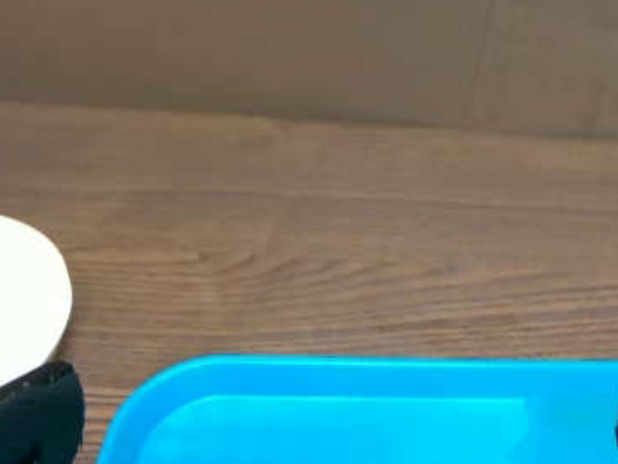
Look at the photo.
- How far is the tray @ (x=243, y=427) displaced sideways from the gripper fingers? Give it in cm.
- Close to 5.4 cm left.
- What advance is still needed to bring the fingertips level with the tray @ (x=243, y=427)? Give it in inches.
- 5.0 in ahead.
